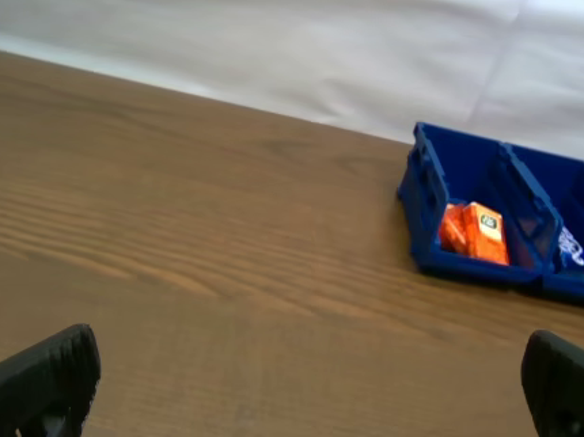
(1) Where does the blue candy wrapper seen at (575, 265) sit laterally compared with the fingertips? Report lengths in millimetres. Tell me briefly.
Solution: 235 mm to the right to line up with the blue candy wrapper seen at (575, 265).
(2) What's the along-axis gap between the gripper tips and the blue candy wrapper seen at (575, 265)? Report lengths in millimetres. Tell me briefly.
Solution: 276 mm or so.
